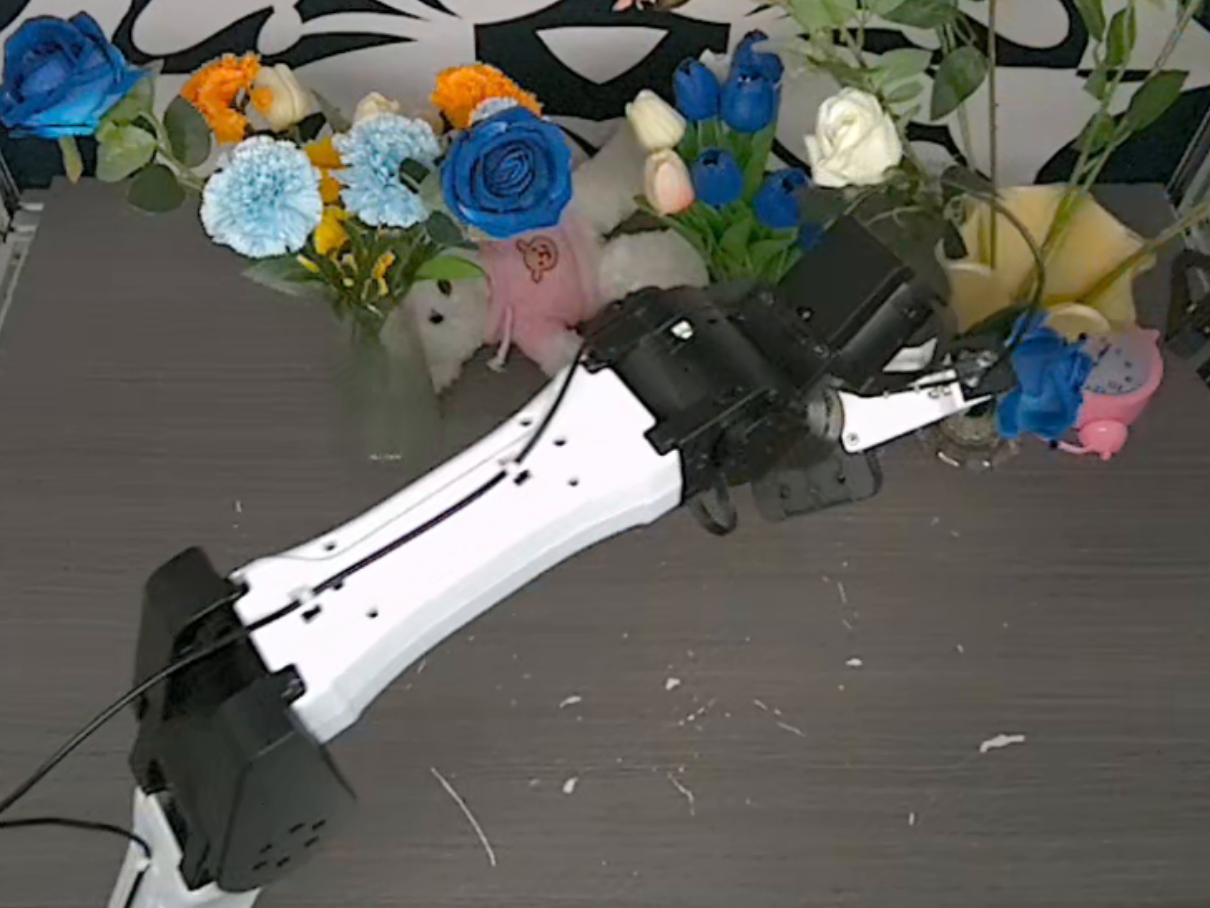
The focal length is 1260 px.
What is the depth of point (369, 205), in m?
0.73
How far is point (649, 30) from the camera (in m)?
1.16
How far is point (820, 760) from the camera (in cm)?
88.6
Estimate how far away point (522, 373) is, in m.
1.08
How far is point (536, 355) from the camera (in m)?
1.07
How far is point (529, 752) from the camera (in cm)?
89.0
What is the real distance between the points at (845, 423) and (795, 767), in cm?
34.2
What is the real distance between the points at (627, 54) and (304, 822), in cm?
81.5
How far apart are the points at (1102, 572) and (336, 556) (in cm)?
74.2
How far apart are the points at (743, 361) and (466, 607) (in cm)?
15.2
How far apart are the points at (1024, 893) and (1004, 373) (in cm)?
39.3
